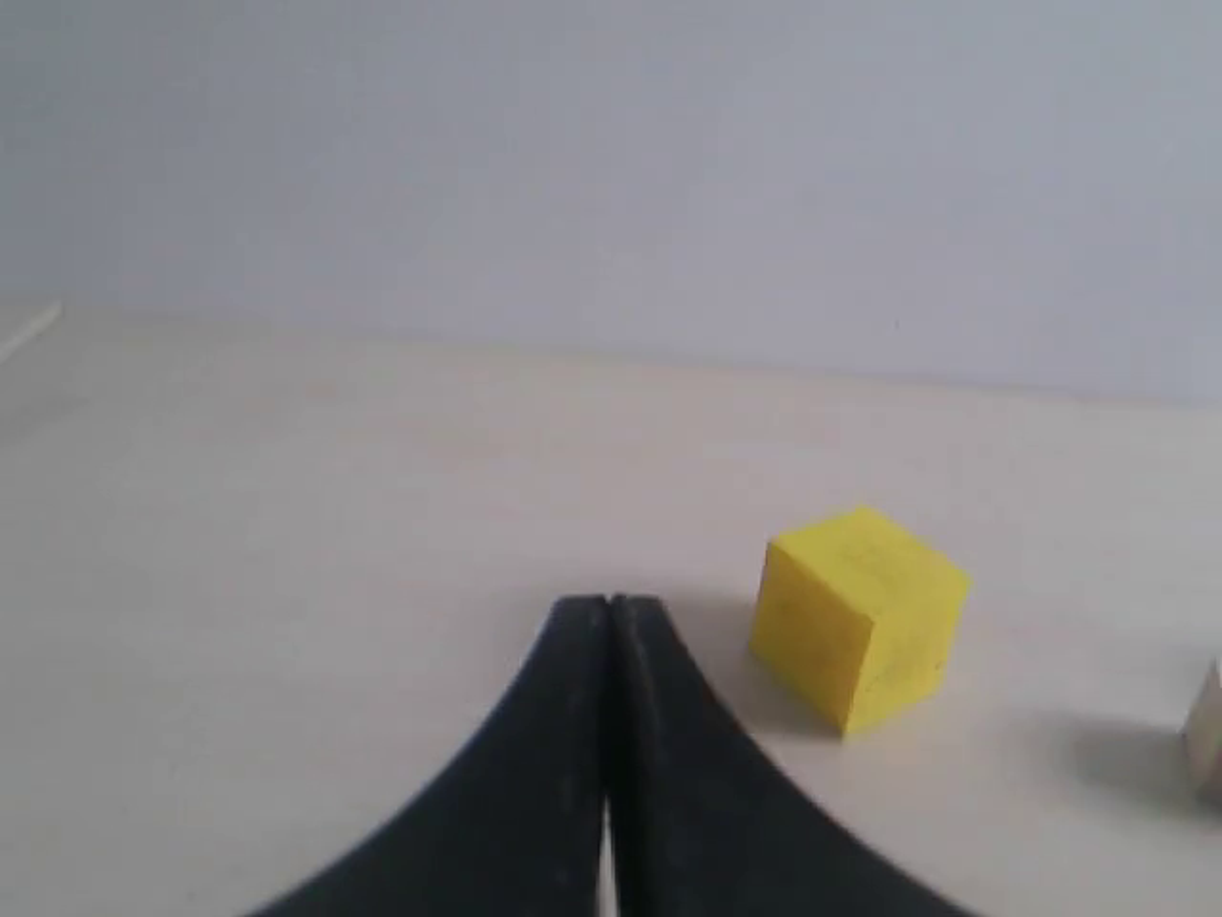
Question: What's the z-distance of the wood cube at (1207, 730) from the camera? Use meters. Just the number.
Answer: 0.379

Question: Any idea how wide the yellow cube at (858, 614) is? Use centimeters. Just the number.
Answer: 9.4

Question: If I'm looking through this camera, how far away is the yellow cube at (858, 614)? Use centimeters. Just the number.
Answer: 36.7

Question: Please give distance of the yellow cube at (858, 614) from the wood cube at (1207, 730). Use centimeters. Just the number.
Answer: 15.0

